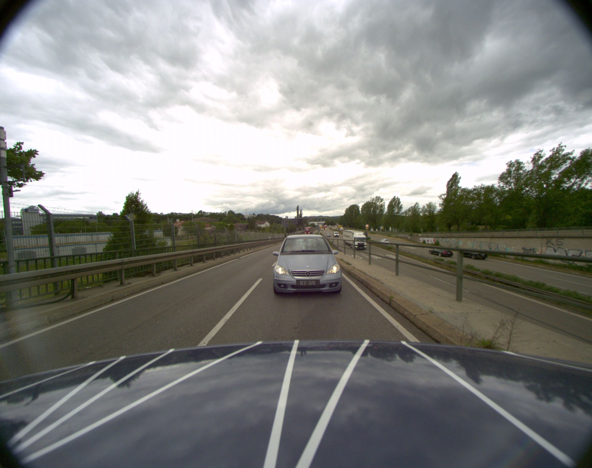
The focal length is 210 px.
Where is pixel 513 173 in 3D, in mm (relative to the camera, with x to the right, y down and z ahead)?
(47675, -13915, 45893)

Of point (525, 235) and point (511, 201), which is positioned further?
point (511, 201)

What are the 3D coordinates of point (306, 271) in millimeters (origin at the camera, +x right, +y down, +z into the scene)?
(224, 860, 5055)

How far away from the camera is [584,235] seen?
29926mm

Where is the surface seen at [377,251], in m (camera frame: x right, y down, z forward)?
(17.09, 3.28, 44.39)

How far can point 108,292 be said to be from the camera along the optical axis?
6004 mm

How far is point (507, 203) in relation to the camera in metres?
53.8

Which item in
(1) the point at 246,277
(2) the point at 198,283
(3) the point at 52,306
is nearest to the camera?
(3) the point at 52,306

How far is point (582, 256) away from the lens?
25375 mm

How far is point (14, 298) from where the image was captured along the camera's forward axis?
3.80 m

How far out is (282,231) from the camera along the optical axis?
217 feet

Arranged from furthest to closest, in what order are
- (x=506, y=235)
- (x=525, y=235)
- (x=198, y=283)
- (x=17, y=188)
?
1. (x=506, y=235)
2. (x=525, y=235)
3. (x=198, y=283)
4. (x=17, y=188)

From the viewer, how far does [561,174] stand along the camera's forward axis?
37.4 metres

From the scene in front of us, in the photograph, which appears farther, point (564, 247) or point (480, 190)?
point (480, 190)

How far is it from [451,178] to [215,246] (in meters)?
81.4

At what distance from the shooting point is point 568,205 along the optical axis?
37468 mm

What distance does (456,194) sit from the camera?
2254 inches

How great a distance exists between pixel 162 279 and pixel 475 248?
5258 cm

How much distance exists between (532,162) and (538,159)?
0.89 metres

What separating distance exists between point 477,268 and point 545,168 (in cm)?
3591

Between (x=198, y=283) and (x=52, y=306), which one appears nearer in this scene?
(x=52, y=306)

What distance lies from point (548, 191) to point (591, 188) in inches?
238

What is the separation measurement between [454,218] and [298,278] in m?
71.0
